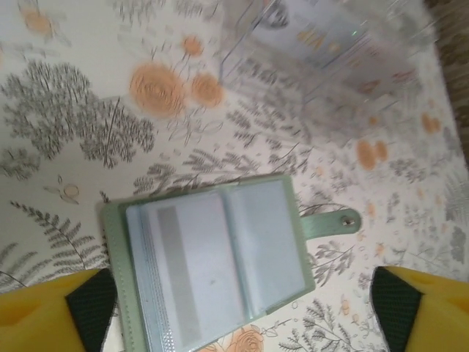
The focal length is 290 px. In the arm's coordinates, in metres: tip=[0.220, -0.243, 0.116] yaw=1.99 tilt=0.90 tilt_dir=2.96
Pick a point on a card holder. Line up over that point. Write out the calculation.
Card holder: pixel (212, 268)
Where the gripper would land: (147, 268)
Error right in the image: about 0.044 m
Error up in the image: about -0.002 m
Image right, in the arm's axes = (cos(yaw), sin(yaw)) = (cos(1.99), sin(1.99)) = (-0.407, 0.913)
Image up, in the arm's axes = (-sin(yaw), cos(yaw)) = (-0.913, -0.407)
Move = error right * image right + error up * image up = 0.044 * (-0.407, 0.913) + (-0.002) * (-0.913, -0.407) = (-0.016, 0.041) m
Target = tip + move = (0.220, -0.243) + (-0.016, 0.041) = (0.204, -0.202) m
Length of the move = sqrt((-0.016)^2 + 0.041^2) = 0.044 m
Lined up before moving (within 0.02 m)? 0.044 >= 0.02, so no
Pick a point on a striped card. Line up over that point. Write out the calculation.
Striped card: pixel (179, 270)
Where the gripper would land: (147, 268)
Error right in the image: about 0.020 m
Error up in the image: about -0.002 m
Image right, in the arm's axes = (cos(yaw), sin(yaw)) = (cos(1.99), sin(1.99)) = (-0.407, 0.913)
Image up, in the arm's axes = (-sin(yaw), cos(yaw)) = (-0.913, -0.407)
Move = error right * image right + error up * image up = 0.020 * (-0.407, 0.913) + (-0.002) * (-0.913, -0.407) = (-0.006, 0.019) m
Target = tip + move = (0.220, -0.243) + (-0.006, 0.019) = (0.214, -0.224) m
Length of the move = sqrt((-0.006)^2 + 0.019^2) = 0.01992 m
Lined up before moving (within 0.02 m)? 0.01992 < 0.02, so yes
